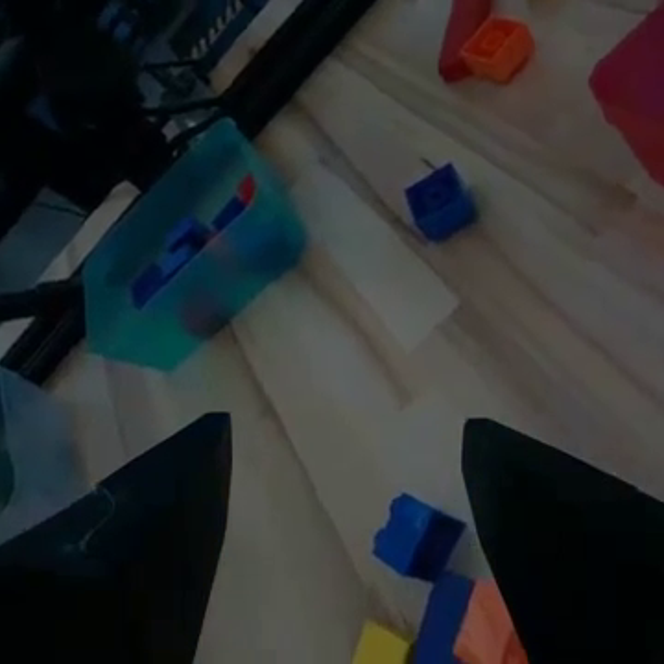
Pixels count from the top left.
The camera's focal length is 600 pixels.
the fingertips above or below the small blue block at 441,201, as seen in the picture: below
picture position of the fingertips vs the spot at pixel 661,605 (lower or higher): higher
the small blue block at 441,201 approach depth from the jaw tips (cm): 26
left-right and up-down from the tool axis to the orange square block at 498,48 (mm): right: 117, up: 93
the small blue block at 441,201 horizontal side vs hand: right
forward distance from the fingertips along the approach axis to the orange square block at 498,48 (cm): 32
